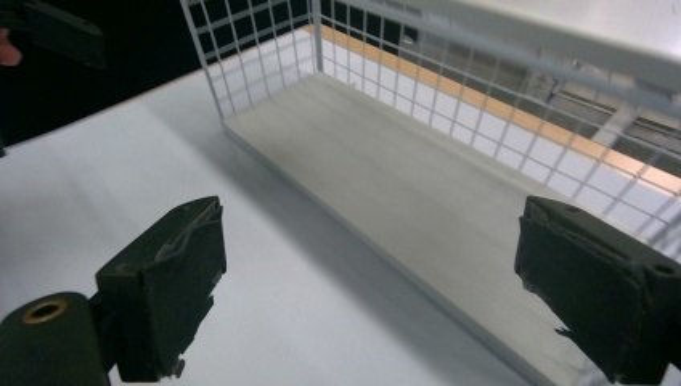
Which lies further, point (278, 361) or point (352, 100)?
point (352, 100)

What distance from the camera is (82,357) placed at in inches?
1.91

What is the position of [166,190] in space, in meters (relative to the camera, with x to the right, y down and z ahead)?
(-0.174, -0.002, 0.349)

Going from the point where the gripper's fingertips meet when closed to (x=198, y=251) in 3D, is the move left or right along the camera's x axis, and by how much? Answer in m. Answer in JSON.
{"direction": "left", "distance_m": 0.040}

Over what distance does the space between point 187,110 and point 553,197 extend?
1.374ft

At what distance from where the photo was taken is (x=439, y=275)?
261 millimetres

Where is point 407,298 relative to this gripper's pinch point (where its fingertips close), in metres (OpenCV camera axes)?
(0.043, 0.074, 0.154)

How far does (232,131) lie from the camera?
1.270ft

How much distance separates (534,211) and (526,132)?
0.35 m

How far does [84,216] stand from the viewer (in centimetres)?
33.1

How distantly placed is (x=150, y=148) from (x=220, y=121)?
8.4 centimetres

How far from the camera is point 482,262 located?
10.50 inches

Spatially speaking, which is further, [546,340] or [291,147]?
[291,147]

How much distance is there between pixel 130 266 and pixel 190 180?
31.9 centimetres

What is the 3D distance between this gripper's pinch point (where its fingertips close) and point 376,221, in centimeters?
18.6

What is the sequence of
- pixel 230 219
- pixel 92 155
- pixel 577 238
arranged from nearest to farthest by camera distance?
pixel 577 238, pixel 230 219, pixel 92 155

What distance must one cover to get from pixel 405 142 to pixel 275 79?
21.5 cm

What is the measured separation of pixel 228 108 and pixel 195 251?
0.39 meters

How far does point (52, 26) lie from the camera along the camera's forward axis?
0.664 feet

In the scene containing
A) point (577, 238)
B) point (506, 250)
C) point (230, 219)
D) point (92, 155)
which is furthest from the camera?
point (92, 155)

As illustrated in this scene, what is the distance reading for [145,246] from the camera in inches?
2.67

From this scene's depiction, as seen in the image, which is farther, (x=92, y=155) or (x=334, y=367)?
(x=92, y=155)

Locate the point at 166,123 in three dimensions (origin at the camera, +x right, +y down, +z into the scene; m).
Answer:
(-0.212, -0.085, 0.425)

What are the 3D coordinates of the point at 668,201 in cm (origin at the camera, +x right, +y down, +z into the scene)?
(31.3, 0.9, 33.0)

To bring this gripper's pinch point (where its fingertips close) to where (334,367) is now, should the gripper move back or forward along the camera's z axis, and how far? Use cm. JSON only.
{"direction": "forward", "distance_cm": 12.4}

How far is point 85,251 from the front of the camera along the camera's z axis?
0.30 metres

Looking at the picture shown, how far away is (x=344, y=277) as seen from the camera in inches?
11.04
